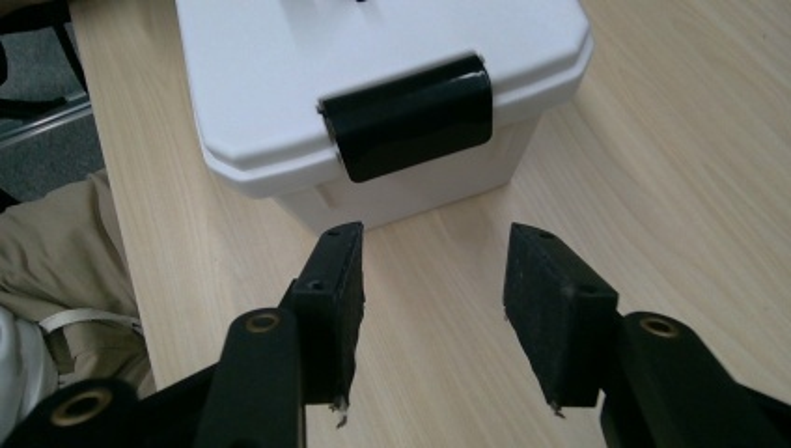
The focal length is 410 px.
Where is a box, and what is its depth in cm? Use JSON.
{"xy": [372, 101], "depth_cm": 16.3}
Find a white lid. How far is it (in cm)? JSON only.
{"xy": [278, 53], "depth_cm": 17.7}
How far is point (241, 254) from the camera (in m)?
0.304
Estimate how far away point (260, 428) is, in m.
0.049
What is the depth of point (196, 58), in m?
0.181
